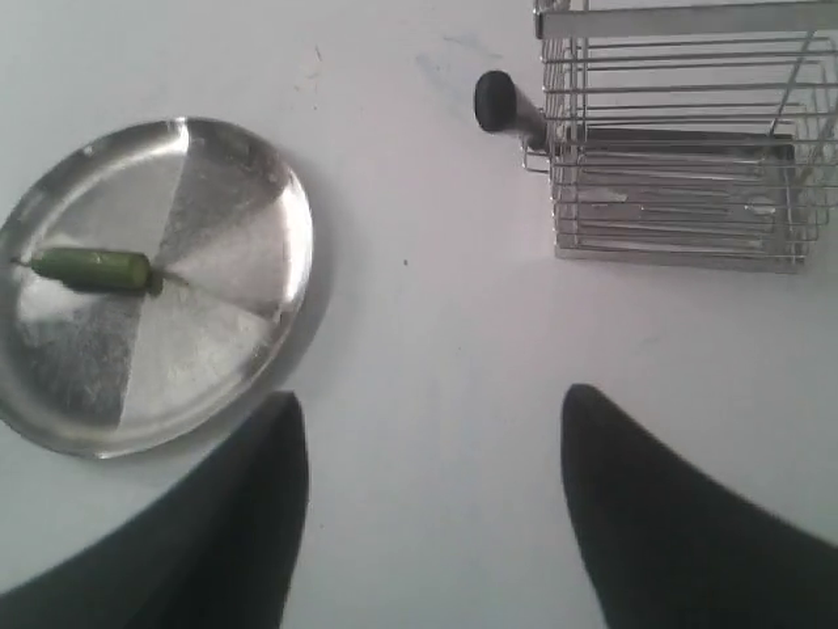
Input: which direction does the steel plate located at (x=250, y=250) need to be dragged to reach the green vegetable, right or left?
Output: left
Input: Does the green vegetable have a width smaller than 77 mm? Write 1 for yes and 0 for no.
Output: 1
